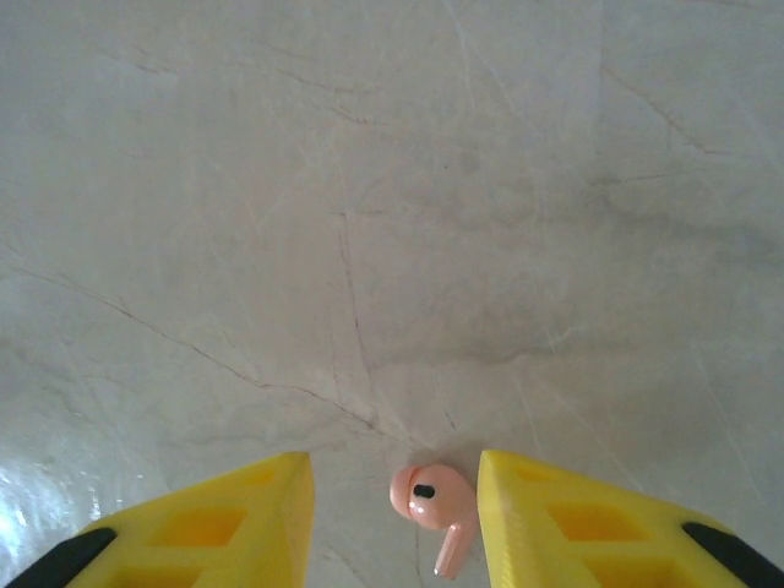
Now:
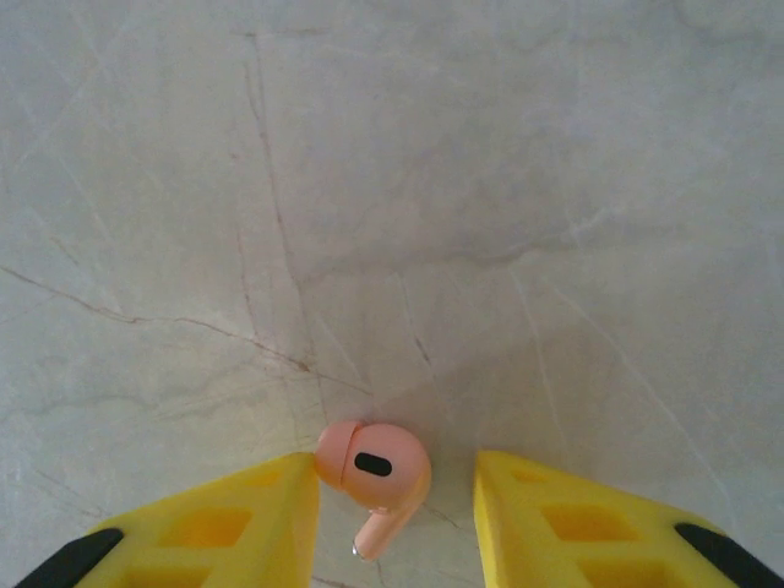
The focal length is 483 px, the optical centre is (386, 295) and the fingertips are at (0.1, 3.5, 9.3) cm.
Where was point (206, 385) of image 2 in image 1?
[307, 433]
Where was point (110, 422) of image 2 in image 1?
[245, 453]
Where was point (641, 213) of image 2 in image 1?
[597, 331]
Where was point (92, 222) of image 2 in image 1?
[245, 321]
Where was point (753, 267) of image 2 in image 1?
[687, 373]
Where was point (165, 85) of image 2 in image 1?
[292, 241]
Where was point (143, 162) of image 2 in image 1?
[277, 286]
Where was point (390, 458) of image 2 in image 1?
[435, 486]
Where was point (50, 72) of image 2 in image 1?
[230, 234]
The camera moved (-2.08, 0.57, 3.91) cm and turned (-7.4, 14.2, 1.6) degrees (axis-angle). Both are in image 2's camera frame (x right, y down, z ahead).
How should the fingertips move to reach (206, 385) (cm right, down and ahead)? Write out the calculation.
In image 1: (307, 433)
Lens distortion: small
Corrected for the turn = (307, 433) rotated by (7.4, -14.2, -1.6) degrees = (184, 379)
Shift in x = 184 − 206 = -22 px
Pixels from centre = 184 − 386 = -202 px
Depth = (focal length × move right − pixels from centre × move ahead) ÷ shift = (483 × (-2.08) − (-202) × 3.91) ÷ (-22) = (-1004.64 − (-789.82)) ÷ (-22) = -214.82 ÷ (-22) = 9.8 cm
Right of the camera = (x − centre x) × depth ÷ focal length = (206 − 386) × 9.8 ÷ 483 = -3.7 cm
Down from the camera = (y − centre y) × depth ÷ focal length = (385 − 295) × 9.8 ÷ 483 = 1.8 cm
Offset = (right, down, depth) − fingertips = (-3.7, 1.8, 9.8) − (0.1, 3.5, 9.3) = (-3.8, -1.7, 0.5) cm
Between the fingers? maybe
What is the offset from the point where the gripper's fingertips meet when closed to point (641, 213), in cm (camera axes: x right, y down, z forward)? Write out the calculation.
In image 1: (597, 331)
Lens distortion: small
Corrected for the turn = (597, 331) rotated by (7.4, -14.2, -1.6) degrees = (466, 264)
Shift in x = 466 − 641 = -175 px
Pixels from centre = 466 − 386 = 80 px
Depth = (focal length × move right − pixels from centre × move ahead) ÷ shift = (483 × (-2.08) − 80 × 3.91) ÷ (-175) = (-1004.64 − 312.8) ÷ (-175) = -1317.44 ÷ (-175) = 7.5 cm
Right of the camera = (x − centre x) × depth ÷ focal length = (641 − 386) × 7.5 ÷ 483 = 4.0 cm
Down from the camera = (y − centre y) × depth ÷ focal length = (213 − 295) × 7.5 ÷ 483 = -1.3 cm
Offset = (right, down, depth) − fingertips = (4.0, -1.3, 7.5) − (0.1, 3.5, 9.3) = (3.9, -4.8, -1.8) cm
Between the fingers? no
